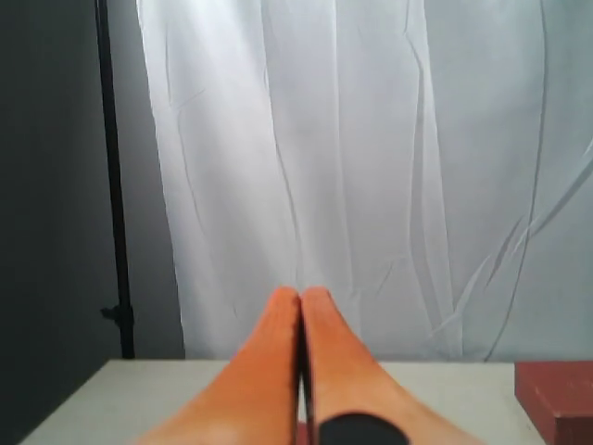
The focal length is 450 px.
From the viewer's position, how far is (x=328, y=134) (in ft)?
2.325

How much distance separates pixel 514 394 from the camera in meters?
0.620

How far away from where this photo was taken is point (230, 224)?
2.486ft

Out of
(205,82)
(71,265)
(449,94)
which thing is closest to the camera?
(449,94)

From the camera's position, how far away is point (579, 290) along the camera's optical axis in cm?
68.8

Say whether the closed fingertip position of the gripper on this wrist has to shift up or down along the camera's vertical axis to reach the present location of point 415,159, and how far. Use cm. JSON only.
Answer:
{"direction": "up", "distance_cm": 9.5}

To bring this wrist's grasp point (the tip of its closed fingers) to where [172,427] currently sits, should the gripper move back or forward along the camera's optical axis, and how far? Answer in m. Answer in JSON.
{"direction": "back", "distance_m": 0.058}

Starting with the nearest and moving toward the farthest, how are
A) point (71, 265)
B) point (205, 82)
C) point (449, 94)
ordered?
point (449, 94) → point (205, 82) → point (71, 265)

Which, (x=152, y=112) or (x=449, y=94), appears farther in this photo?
(x=152, y=112)

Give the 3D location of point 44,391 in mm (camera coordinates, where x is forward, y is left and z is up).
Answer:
(782, 427, -323)

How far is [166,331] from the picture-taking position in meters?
0.812

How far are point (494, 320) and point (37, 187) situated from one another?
29.57 inches

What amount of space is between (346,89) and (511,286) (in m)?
0.393

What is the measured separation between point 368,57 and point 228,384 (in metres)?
0.667

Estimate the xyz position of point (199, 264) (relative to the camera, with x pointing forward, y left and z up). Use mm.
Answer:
(778, 164, -108)

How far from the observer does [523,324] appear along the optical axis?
71.0cm

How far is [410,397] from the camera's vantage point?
0.225 ft

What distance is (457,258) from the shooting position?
0.709 metres

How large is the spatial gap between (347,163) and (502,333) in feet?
1.173

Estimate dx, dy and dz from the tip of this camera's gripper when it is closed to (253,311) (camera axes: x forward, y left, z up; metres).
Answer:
(0.654, 0.073, -0.154)

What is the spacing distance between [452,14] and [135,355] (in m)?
0.765

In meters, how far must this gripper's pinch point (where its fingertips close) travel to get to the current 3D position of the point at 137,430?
0.568

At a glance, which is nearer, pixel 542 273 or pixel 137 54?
pixel 542 273

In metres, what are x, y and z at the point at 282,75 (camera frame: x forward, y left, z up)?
(0.707, 0.021, 0.195)

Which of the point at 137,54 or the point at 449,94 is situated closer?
the point at 449,94

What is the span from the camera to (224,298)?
77.9cm

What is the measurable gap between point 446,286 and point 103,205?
2.018 feet
